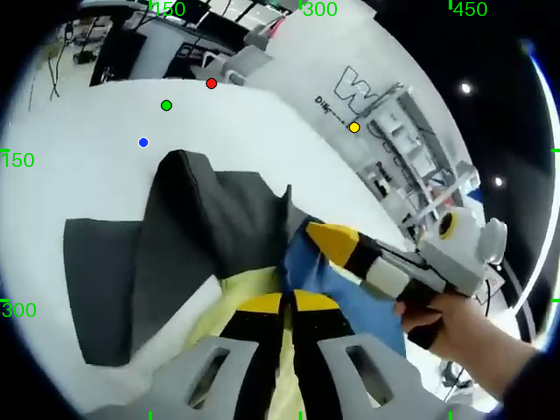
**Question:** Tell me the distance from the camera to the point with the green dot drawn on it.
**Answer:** 19.4 centimeters

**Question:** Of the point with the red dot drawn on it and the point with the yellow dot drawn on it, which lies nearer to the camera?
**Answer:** the point with the red dot drawn on it

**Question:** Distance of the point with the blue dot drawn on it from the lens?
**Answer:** 13.8 centimeters

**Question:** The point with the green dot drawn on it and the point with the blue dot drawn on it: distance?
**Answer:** 10.3 centimeters

